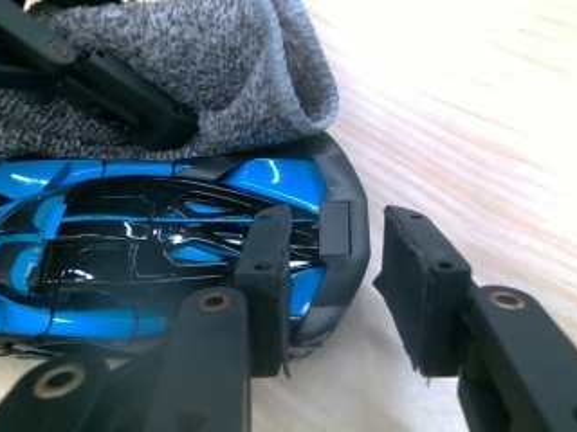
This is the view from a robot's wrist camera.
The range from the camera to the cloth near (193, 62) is 0.12 m.
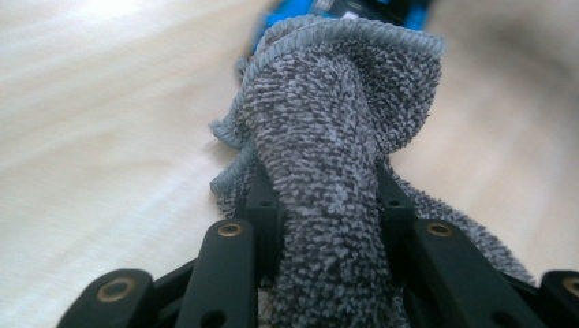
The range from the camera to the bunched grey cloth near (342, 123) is 0.08 m.
